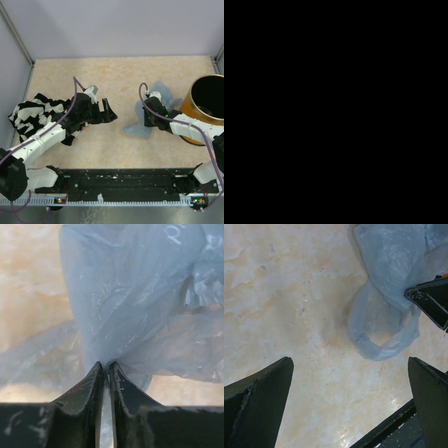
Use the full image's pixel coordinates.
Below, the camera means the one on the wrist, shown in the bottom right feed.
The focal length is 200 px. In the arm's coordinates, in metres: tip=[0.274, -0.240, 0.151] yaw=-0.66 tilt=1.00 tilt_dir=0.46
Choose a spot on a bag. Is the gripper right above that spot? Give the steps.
Bag: pixel (391, 266)
Going straight down, the gripper lands at: (291, 349)
Gap right in the picture ≈ 0.124 m
Gap up in the picture ≈ 0.116 m
Picture right, in the arm's axes = (cos(yaw), sin(yaw)) = (cos(-0.66), sin(-0.66)) = (0.790, -0.613)
Picture up, in the arm's axes = (-sin(yaw), cos(yaw)) = (0.613, 0.790)
Move = gap right · picture right + gap up · picture up = 0.124 · (0.790, -0.613) + 0.116 · (0.613, 0.790) = (0.169, 0.016) m
New position = tip + move = (0.274, -0.240) + (0.169, 0.016) = (0.443, -0.224) m
Length of the move = √(0.169² + 0.016²) = 0.170 m
Lined up (within 0.02 m)? 0.170 ≥ 0.02, so no
